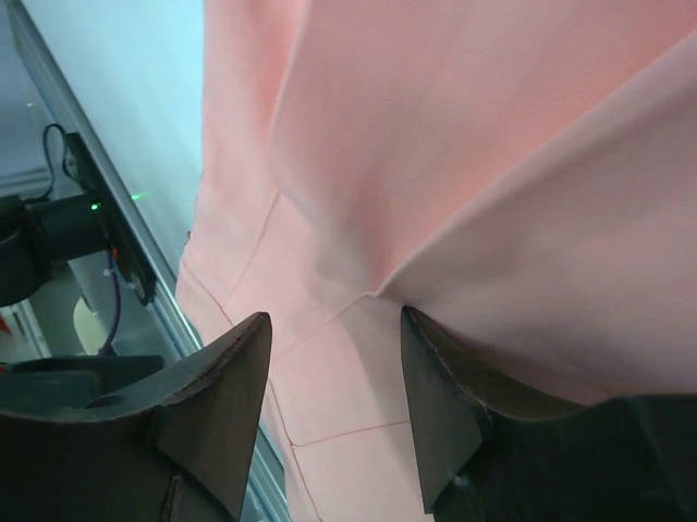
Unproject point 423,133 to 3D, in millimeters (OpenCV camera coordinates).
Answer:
(20, -36, 118)

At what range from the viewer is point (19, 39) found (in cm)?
50.3

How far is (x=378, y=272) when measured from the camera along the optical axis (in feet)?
0.498

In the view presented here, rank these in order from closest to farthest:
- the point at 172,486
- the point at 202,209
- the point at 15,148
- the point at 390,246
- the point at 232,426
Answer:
the point at 172,486 < the point at 232,426 < the point at 390,246 < the point at 202,209 < the point at 15,148

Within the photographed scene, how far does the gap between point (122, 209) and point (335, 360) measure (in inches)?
11.98

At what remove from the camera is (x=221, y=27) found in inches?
6.93

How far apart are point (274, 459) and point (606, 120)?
0.331 meters

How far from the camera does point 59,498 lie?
0.046m

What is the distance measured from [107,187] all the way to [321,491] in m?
0.340

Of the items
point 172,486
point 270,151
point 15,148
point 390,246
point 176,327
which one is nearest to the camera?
point 172,486

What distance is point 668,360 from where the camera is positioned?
90 millimetres

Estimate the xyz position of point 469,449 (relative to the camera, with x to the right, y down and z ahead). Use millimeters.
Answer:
(17, 27, 62)

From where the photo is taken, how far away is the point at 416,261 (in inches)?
5.23

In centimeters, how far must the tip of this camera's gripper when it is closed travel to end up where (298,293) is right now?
5.6

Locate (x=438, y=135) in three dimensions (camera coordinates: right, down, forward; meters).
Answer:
(0.023, -0.034, 0.115)

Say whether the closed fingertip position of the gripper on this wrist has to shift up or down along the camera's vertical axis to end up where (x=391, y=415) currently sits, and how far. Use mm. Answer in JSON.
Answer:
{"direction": "down", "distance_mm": 43}

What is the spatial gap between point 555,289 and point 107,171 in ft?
1.381

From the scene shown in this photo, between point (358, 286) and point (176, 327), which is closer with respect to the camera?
point (358, 286)

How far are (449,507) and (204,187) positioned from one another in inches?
8.49

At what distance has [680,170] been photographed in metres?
0.077

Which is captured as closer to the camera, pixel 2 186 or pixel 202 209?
pixel 202 209

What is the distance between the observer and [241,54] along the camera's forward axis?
0.568ft

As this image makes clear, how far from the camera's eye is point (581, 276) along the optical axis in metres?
0.098

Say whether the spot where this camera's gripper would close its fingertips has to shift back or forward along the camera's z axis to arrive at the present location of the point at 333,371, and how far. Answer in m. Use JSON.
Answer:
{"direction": "forward", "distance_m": 0.051}

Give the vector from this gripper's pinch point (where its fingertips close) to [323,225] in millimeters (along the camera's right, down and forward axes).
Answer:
(-5, -34, 19)

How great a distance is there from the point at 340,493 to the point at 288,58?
0.718 ft

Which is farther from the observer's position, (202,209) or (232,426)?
(202,209)
